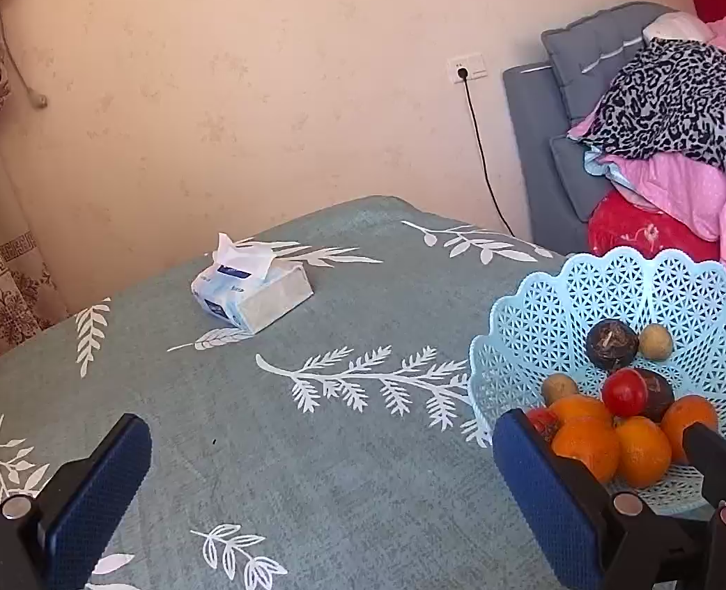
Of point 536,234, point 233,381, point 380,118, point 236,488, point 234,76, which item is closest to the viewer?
point 236,488

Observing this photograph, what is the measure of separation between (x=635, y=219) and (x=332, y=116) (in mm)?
1072

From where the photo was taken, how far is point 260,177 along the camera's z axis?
1228 mm

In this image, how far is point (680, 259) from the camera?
25.9cm

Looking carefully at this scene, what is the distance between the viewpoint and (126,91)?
0.98 meters

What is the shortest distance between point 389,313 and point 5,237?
1111mm

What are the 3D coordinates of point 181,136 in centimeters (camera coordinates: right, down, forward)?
(-51.2, -45.7, 109.3)

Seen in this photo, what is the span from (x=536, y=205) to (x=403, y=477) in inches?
63.60

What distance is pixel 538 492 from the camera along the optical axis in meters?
0.08

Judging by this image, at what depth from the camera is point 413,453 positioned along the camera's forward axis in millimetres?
270

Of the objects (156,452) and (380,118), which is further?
(380,118)

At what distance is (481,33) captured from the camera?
1.38m

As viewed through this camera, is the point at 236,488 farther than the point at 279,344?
No

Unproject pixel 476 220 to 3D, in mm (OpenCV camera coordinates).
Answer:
(445, -287, 1612)

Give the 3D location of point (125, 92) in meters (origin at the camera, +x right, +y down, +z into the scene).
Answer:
(-0.657, -0.579, 0.980)

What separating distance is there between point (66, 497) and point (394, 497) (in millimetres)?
213

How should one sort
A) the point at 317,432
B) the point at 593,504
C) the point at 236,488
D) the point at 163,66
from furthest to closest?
the point at 163,66
the point at 317,432
the point at 236,488
the point at 593,504

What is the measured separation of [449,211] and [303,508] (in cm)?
141.2

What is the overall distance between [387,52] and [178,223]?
873mm

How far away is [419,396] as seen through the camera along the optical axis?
12.48 inches

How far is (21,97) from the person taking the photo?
32.90 inches

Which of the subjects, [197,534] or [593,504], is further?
[197,534]

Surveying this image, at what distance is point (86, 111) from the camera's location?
0.95 metres
